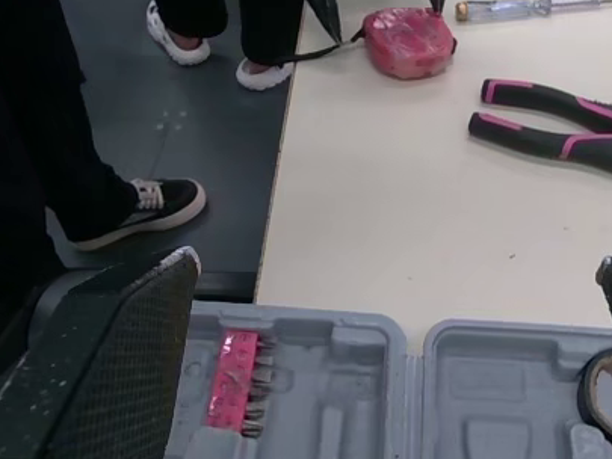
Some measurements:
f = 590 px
Please report the distance between the lens and the spot at pixel (151, 239). [inches] Write numbers in words.
Forty-seven inches
Please report the distance between the lens and the spot at pixel (150, 194). [inches] Write numbers in words.
Forty-six inches
Please report the distance between the lens and the spot at pixel (210, 56). [inches] Write numbers in words.
Sixty-one inches
